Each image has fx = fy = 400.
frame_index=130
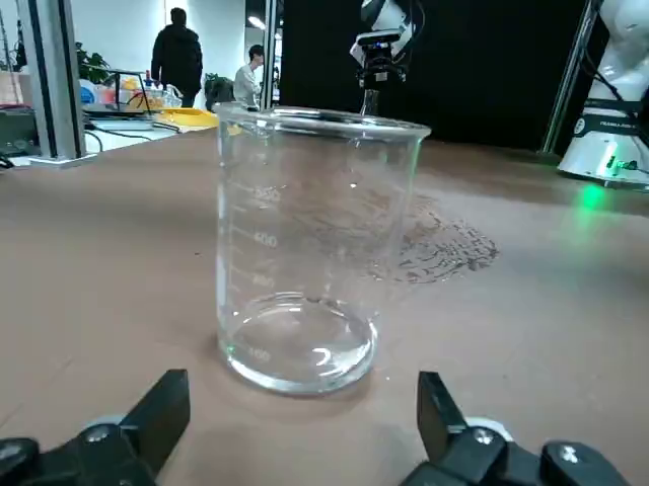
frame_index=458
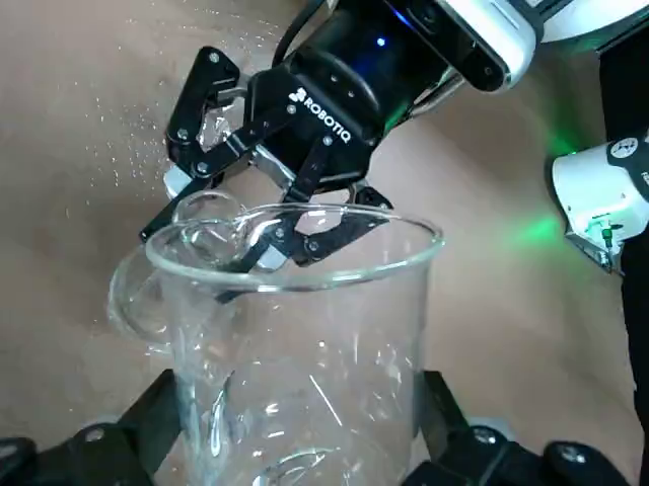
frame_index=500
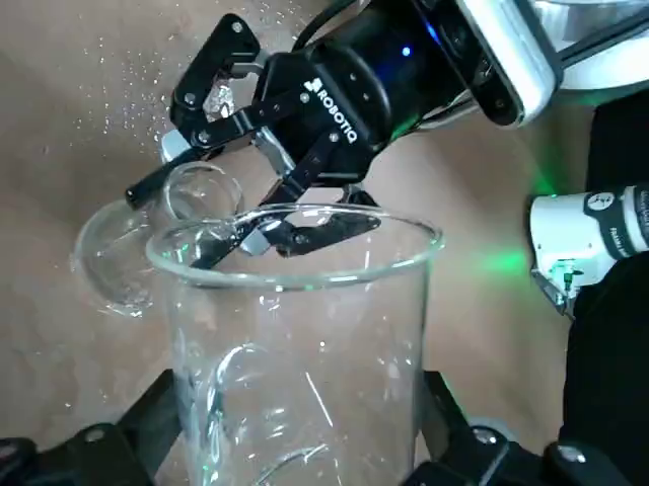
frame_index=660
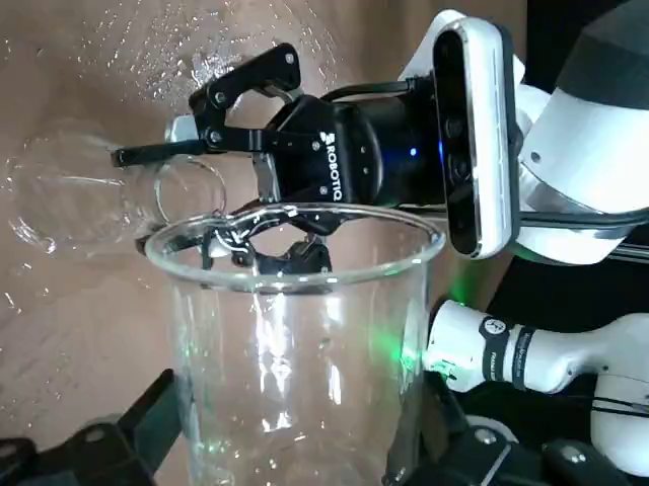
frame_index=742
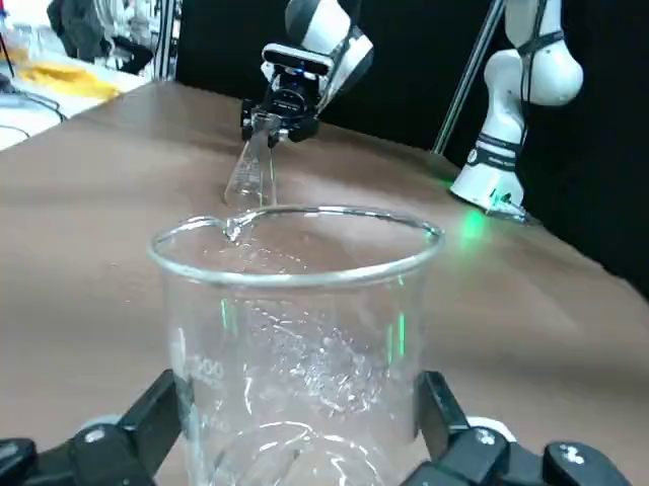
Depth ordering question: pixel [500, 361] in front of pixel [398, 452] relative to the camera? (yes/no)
no
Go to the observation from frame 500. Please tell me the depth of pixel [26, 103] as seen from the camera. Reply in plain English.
About 10.1 in.
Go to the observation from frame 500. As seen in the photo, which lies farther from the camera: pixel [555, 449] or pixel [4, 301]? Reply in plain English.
I think pixel [4, 301].
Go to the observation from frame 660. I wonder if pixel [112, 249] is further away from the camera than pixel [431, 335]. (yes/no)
no
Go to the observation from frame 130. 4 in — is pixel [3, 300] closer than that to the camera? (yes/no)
no
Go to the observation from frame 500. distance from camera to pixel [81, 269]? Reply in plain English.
Somewhere near 10.4 in.
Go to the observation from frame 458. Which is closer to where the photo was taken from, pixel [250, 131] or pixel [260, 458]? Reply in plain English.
I'd say pixel [260, 458].
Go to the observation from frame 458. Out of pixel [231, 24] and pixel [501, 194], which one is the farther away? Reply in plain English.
Pixel [501, 194], it's more distant.
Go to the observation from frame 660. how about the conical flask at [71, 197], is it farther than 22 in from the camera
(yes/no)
no
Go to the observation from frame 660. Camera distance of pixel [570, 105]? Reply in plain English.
Its depth is about 9.8 in.
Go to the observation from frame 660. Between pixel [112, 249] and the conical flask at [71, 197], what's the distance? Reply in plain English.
It comes to 1.8 in.
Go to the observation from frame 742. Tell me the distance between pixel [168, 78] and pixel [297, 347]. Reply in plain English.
I'd say 62.0 in.
